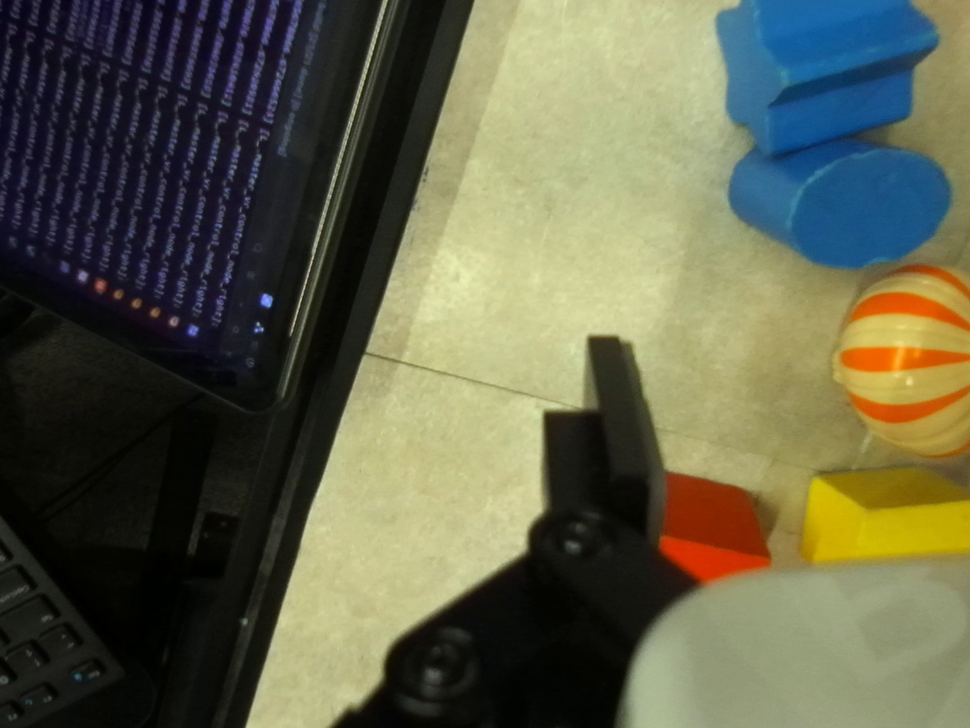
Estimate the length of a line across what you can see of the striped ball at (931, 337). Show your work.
Physical size ≈ 5.1 cm
Endpoints: (893, 443), (956, 270)
Apparent size = √((956 − 893)² + (443 − 270)²) = 184 px
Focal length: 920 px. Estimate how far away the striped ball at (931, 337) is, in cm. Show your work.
Depth = focal length × physical size / apparent size = 920 × 5.1 / 184 = 25.5 cm
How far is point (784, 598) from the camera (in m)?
0.079
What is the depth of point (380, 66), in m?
0.226
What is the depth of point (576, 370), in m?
0.283
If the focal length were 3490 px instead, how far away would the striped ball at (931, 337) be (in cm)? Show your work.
Depth = focal length × physical size / apparent size = 3490 × 5.1 / 184 = 96.7 cm
